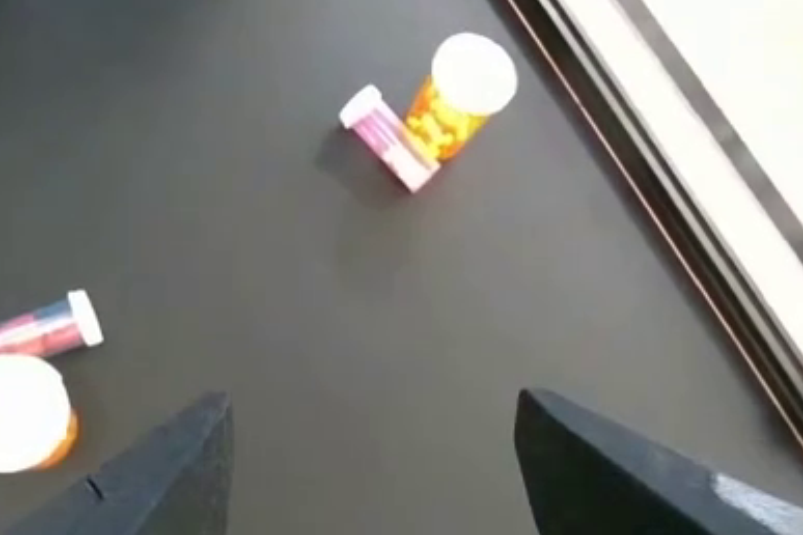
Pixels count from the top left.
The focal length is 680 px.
(1) Determine the left-right offset of the white cap near (7,401) from the fingertips.
Solution: left 5.4 inches
(2) How far does the TCP still need to travel forward to reach the level of the white cap near (7,401)?
Solution: 5.4 inches
